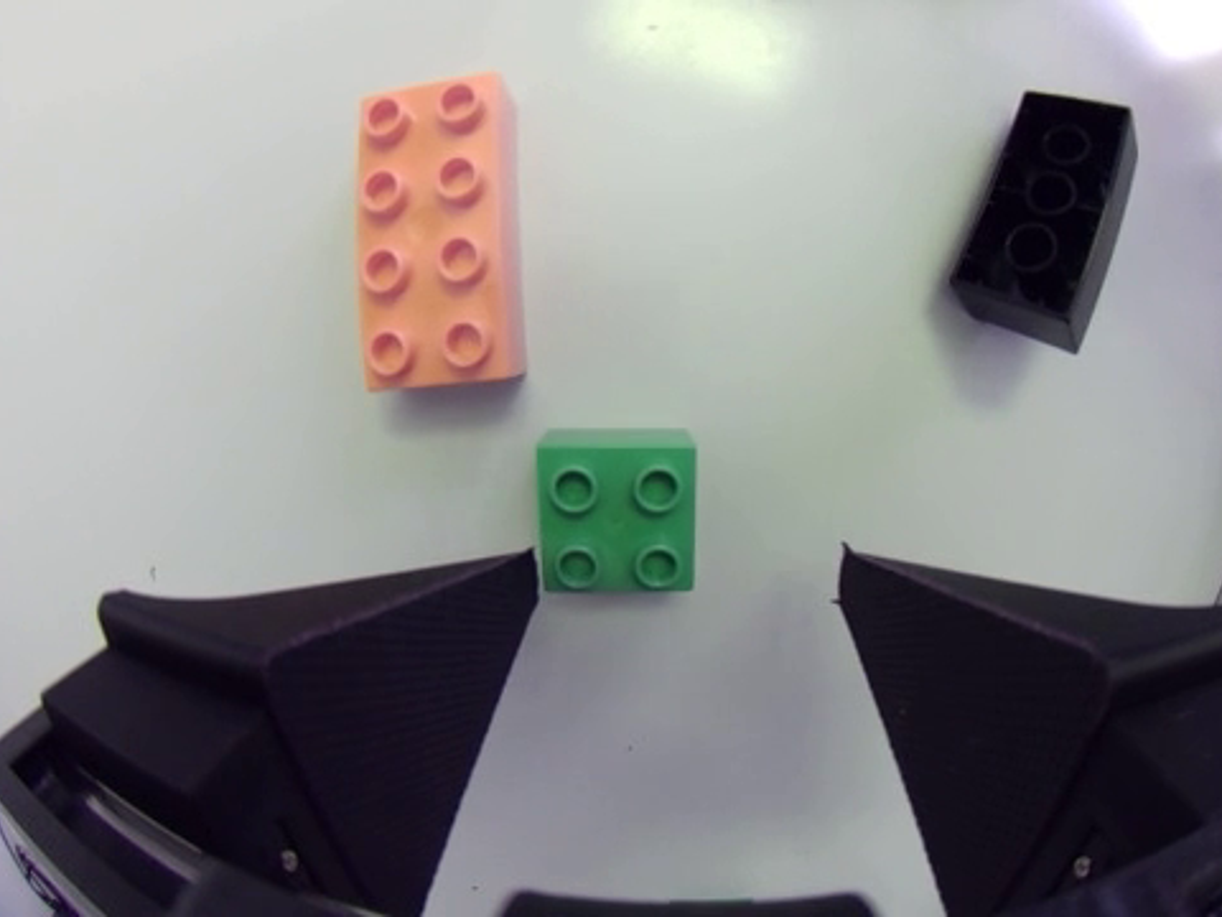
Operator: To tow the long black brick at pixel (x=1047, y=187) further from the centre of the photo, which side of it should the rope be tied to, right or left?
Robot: Right.
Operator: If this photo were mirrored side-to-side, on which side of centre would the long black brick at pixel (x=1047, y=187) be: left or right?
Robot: Left.
